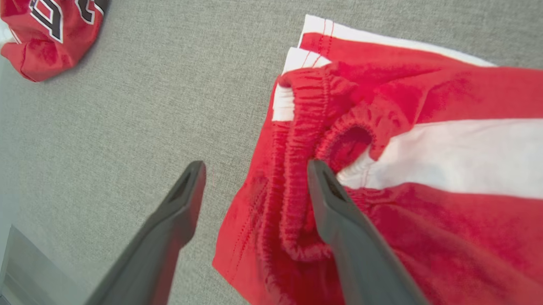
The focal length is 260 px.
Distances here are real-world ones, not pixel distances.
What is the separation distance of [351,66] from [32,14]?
25.6cm

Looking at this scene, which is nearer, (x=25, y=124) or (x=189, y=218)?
(x=189, y=218)

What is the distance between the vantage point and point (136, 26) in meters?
0.210

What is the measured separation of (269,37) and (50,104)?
252 millimetres

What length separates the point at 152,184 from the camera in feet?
0.640

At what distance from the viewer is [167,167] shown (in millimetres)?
190

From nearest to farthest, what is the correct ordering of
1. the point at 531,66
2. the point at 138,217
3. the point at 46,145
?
the point at 531,66, the point at 138,217, the point at 46,145

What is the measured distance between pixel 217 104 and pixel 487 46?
152 millimetres

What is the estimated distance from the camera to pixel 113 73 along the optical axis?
8.49 inches

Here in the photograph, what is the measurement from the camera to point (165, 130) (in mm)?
191

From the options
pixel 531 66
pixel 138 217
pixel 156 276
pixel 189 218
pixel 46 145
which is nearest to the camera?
pixel 156 276

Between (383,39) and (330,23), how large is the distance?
0.101ft

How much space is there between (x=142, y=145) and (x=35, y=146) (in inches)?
6.72

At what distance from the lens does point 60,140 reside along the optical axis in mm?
240

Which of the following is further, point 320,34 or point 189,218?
point 320,34

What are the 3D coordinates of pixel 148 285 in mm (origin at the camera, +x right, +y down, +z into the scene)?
(-29, 32, 59)

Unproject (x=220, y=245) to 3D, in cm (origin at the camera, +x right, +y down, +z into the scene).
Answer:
(-3.1, 5.7, 15.8)

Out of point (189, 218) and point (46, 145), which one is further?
point (46, 145)

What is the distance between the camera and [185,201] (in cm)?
8.2

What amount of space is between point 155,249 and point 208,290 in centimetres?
13.3

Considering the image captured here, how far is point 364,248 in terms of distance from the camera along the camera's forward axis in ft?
0.233

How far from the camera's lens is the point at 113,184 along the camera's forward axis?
0.691ft

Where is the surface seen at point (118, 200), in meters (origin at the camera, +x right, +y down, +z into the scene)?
(-0.130, 0.042, 0.209)
